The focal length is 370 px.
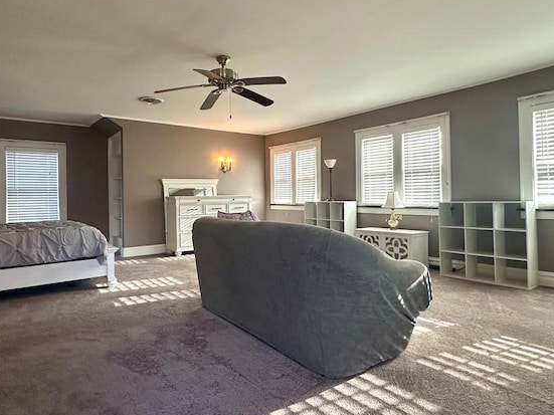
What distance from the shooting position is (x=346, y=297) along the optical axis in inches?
80.2

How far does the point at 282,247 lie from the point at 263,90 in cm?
326

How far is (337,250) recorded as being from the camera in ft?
6.53

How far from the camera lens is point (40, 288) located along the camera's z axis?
4.43 meters

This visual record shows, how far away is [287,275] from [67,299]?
2856 mm

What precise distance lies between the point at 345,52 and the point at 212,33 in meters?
1.33

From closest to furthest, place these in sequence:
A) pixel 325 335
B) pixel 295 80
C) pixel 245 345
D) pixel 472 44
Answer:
pixel 325 335 → pixel 245 345 → pixel 472 44 → pixel 295 80

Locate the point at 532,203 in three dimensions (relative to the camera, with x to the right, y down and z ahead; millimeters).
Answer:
(2905, -45, 4168)

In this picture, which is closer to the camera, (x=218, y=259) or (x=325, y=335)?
(x=325, y=335)

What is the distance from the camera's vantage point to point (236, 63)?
13.0 ft

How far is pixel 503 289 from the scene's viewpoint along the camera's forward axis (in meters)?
4.06

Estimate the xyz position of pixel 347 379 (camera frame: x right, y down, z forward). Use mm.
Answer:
(405, 990, 2110)

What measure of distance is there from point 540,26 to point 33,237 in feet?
17.4

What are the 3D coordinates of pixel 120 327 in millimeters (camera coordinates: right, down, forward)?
(-1290, 985, 3052)

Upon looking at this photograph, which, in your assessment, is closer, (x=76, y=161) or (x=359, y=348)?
(x=359, y=348)

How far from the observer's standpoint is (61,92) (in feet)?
16.4

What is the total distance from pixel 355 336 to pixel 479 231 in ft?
11.5

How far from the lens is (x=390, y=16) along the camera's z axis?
9.76 feet

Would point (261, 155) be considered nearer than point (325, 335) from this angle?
No

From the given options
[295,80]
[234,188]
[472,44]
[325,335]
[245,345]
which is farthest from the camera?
[234,188]

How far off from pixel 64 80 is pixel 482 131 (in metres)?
5.22

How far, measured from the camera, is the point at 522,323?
9.82ft

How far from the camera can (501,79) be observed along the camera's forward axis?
179 inches
